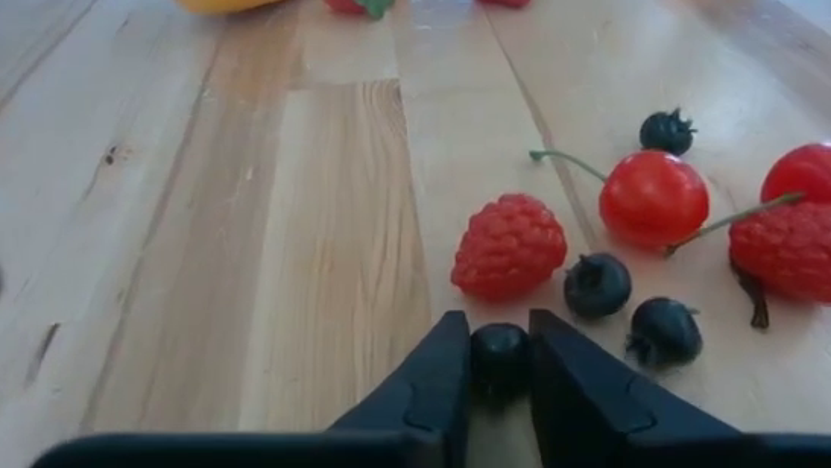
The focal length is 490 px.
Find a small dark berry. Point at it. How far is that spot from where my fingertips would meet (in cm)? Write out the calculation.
Where the fingertips would meet: at (504, 334), depth ≈ 11.0 cm
Small dark berry: at (500, 351), depth ≈ 10.0 cm
Ahead = object depth − fingertip depth = 10.0 − 11.0 = -1.0 cm
Right of the fingertips ≈ -0.2 cm
Down from the fingertips ≈ 0.2 cm
Straight-line distance = √(ahead² + right² + down²) = √((-1.0)² + (-0.2)² + 0.2²) = 1.0 cm
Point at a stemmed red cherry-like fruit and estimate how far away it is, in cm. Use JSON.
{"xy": [654, 196], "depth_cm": 11.6}
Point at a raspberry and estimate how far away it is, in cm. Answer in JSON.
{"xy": [509, 246], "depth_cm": 10.9}
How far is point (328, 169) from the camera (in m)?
0.16
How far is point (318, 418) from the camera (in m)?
0.10
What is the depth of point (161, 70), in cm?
20.5
